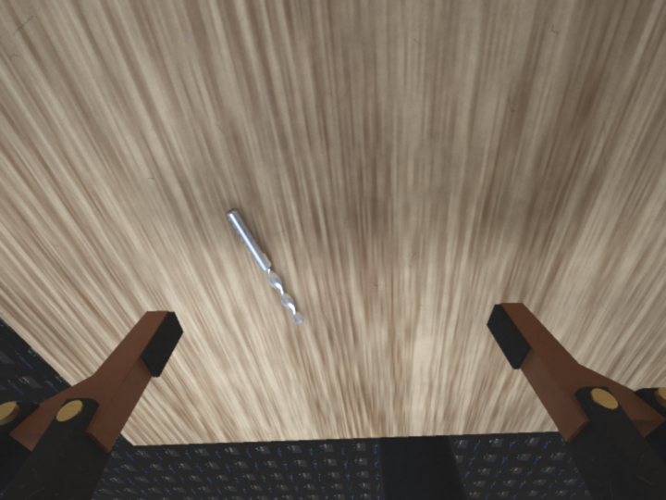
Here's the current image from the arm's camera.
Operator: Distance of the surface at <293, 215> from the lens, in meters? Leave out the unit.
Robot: 0.117
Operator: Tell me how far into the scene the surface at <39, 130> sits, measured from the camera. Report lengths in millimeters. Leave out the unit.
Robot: 101
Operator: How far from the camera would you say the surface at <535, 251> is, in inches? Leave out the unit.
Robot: 4.9
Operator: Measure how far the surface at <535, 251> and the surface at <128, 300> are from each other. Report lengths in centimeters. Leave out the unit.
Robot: 19.5
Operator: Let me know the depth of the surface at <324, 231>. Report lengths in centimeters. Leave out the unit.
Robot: 12.1
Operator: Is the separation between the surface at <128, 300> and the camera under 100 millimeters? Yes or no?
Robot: No.
